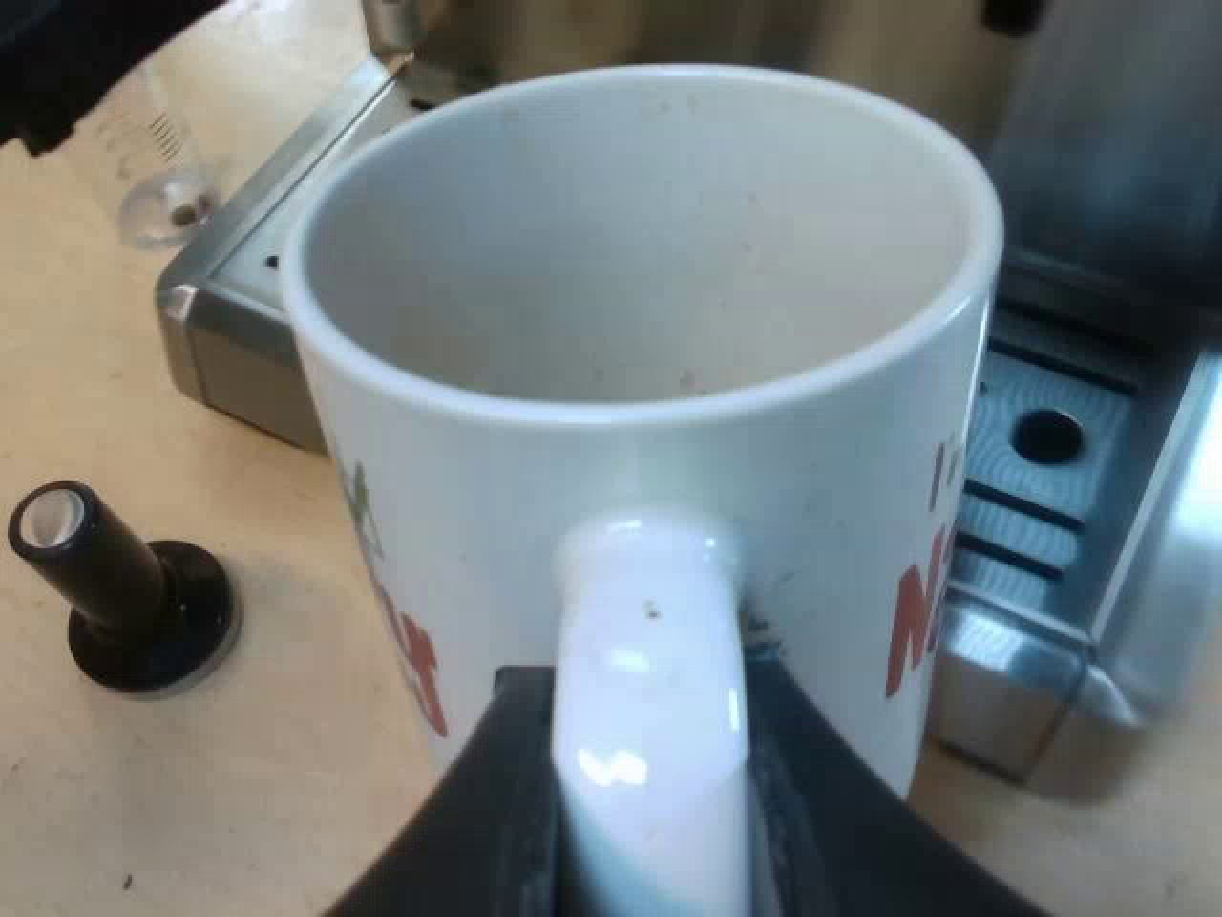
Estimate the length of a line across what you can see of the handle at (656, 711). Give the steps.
Real size ~ 1.6 cm
Opposite edges: (554, 713), (745, 710)
Size in the image = sqrt((745 - 554)**2 + (713 - 710)**2) = 191 px
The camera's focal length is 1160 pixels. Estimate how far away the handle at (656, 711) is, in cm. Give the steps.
Depth = focal length * real size / size in the image = 1160 * 1.6 / 191 = 9.7 cm
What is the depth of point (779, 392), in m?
0.112
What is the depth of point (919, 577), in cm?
15.0
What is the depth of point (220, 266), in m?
0.367
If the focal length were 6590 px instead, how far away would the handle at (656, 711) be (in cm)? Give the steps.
Depth = focal length * real size / size in the image = 6590 * 1.6 / 191 = 55.2 cm
